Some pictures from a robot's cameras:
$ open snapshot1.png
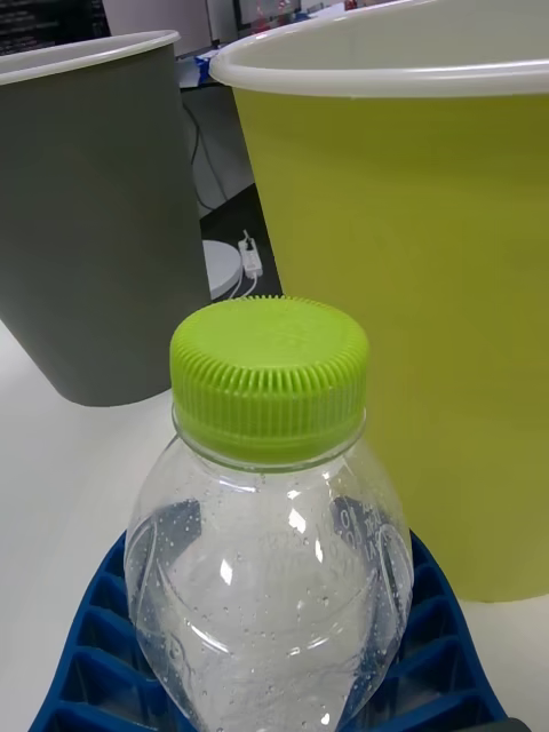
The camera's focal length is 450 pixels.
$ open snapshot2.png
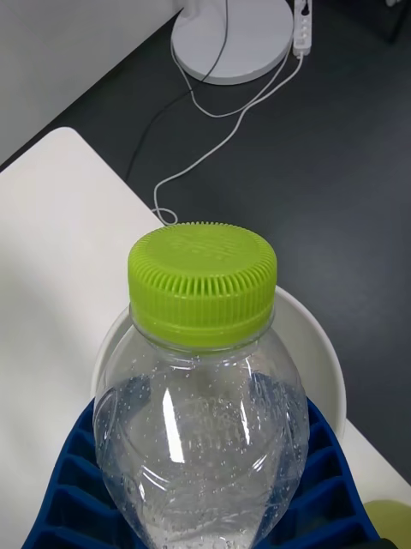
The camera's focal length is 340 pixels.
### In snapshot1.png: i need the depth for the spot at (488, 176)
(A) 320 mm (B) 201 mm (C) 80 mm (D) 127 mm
C

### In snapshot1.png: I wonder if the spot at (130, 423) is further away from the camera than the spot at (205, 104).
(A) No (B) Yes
A

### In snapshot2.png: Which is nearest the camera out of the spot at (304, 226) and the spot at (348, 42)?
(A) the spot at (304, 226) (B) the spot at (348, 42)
A

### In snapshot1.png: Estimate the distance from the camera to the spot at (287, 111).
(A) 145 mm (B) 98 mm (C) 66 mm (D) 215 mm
B

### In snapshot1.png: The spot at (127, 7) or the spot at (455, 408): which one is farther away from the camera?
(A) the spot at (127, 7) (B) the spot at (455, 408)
A

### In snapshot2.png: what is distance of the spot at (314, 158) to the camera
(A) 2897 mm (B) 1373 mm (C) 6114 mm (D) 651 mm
B

